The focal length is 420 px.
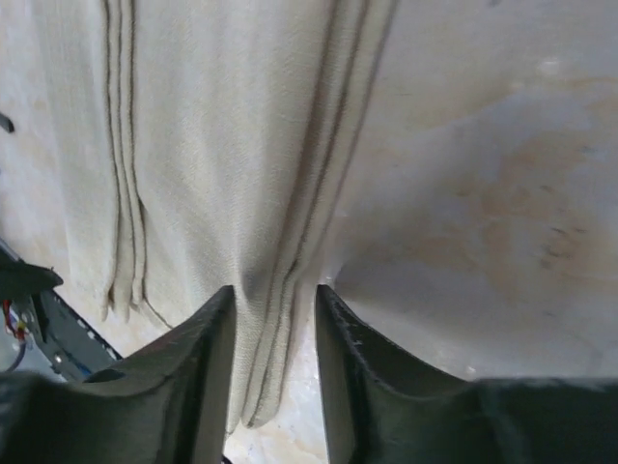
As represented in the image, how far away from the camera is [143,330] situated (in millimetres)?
271

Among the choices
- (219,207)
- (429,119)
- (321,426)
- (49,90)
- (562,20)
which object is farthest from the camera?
(49,90)

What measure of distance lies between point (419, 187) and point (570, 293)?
1.78 inches

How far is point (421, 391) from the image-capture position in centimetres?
6.4

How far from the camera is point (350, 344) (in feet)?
0.299

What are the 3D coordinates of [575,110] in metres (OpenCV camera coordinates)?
(0.057, -0.026, 0.091)

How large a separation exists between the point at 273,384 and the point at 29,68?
0.239 meters

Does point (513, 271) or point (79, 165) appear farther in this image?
point (79, 165)

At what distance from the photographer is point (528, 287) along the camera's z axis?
110mm

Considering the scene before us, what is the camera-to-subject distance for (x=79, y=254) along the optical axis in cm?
26.1

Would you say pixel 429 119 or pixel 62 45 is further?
pixel 62 45

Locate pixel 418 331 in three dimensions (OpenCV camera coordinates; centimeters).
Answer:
(3.5, 3.2, 13.6)

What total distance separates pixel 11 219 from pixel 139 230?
25.4 centimetres

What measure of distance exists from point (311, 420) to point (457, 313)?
0.322ft

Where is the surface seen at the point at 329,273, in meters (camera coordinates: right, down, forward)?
(0.007, 0.015, 0.151)

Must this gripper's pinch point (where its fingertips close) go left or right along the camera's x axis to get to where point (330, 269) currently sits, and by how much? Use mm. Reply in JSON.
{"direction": "right", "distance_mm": 19}

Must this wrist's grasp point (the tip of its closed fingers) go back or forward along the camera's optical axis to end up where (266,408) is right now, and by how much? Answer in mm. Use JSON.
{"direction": "forward", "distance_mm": 51}

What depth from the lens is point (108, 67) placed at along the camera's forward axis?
0.177 metres

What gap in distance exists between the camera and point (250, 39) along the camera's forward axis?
12.0 centimetres

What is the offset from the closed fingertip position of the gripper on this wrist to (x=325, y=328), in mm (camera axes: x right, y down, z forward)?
(17, 6, -28)

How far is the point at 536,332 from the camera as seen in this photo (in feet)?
0.369

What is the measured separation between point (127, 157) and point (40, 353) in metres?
0.390

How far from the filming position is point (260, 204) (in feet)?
0.442

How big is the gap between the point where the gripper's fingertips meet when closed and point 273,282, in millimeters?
6

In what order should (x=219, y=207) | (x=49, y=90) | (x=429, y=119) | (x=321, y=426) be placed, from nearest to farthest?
1. (x=429, y=119)
2. (x=219, y=207)
3. (x=321, y=426)
4. (x=49, y=90)

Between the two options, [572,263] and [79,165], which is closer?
[572,263]

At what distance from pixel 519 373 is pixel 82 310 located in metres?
0.331
